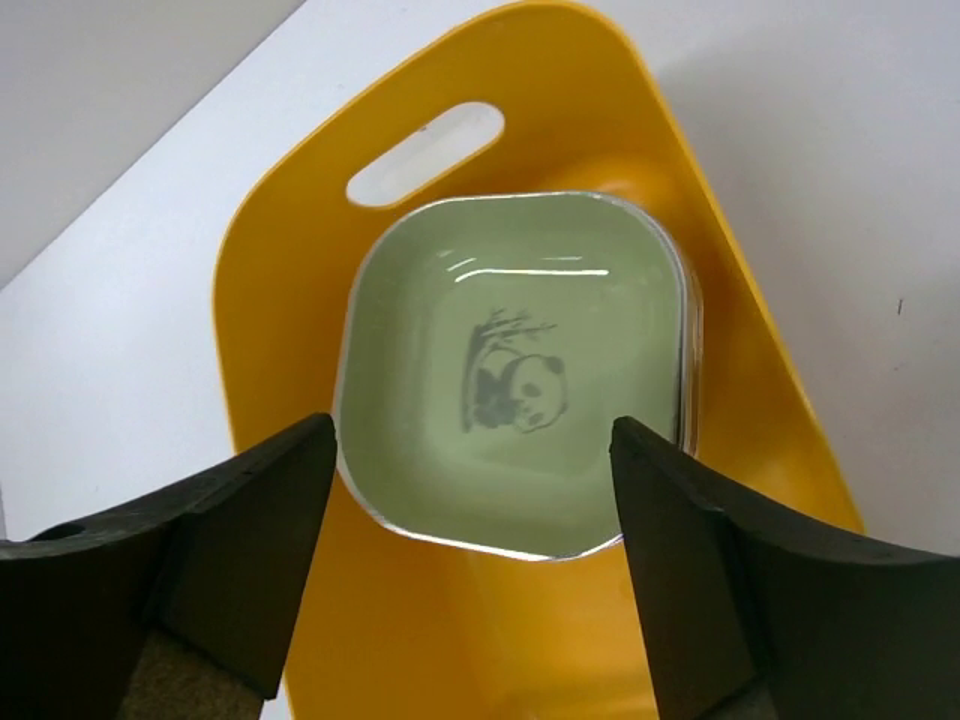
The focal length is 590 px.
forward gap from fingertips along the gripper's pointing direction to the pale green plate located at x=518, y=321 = 11.0 centimetres
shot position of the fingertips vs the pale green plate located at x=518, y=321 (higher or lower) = Lower
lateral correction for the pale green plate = Right 1.7 centimetres
